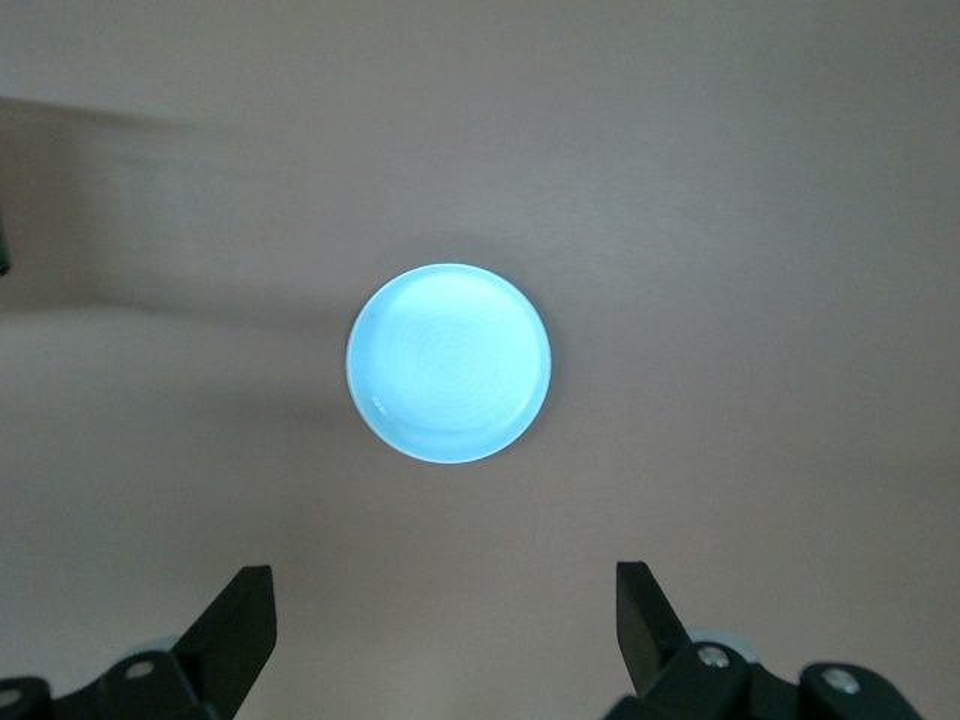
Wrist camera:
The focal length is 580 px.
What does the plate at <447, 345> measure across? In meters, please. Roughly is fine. 0.18 m
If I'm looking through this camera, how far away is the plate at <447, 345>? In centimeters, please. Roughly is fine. 54 cm
